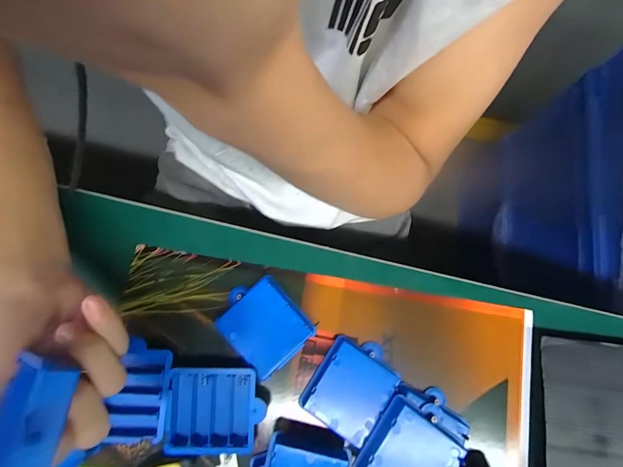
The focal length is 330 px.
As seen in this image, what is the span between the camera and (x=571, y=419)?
0.884ft

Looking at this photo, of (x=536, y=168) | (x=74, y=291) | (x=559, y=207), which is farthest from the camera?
(x=536, y=168)

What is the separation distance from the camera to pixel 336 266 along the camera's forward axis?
311 millimetres

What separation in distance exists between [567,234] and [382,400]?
25.38 inches

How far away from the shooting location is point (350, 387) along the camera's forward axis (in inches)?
10.81

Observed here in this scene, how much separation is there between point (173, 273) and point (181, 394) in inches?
4.14

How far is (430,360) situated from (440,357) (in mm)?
11

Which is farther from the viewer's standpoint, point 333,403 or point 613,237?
point 613,237

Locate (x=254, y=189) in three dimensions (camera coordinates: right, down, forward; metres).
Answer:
(-0.071, -0.055, 0.409)

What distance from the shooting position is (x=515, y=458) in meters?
0.275

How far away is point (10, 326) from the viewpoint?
0.660 feet

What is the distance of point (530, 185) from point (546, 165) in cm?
5.5

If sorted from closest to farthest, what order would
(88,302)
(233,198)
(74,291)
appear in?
1. (88,302)
2. (74,291)
3. (233,198)

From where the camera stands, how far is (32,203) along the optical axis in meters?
0.267

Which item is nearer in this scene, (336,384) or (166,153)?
(336,384)

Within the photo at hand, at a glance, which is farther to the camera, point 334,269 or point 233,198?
point 233,198

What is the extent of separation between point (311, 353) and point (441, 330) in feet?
0.405

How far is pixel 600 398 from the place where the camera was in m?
0.274

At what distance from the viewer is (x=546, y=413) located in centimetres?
26.9

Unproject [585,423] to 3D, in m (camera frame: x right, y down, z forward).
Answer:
(0.225, 0.156, 0.270)

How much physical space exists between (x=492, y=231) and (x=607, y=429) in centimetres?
68.8

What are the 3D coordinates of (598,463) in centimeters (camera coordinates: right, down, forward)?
(23.2, 18.6, 26.5)

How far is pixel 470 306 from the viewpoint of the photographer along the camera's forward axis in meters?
0.308
